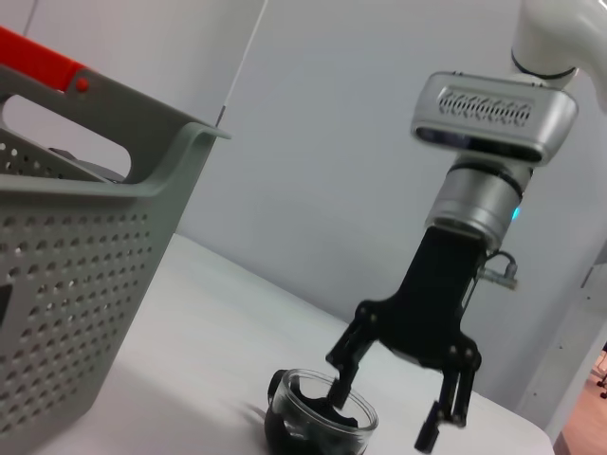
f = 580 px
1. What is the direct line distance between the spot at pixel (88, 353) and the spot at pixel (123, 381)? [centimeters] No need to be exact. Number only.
12
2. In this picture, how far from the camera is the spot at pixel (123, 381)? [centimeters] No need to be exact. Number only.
41
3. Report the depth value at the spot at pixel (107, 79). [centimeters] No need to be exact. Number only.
38
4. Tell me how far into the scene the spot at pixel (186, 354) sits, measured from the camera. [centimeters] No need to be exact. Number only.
50
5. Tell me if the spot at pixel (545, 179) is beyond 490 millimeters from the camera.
yes
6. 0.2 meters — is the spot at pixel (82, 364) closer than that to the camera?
no
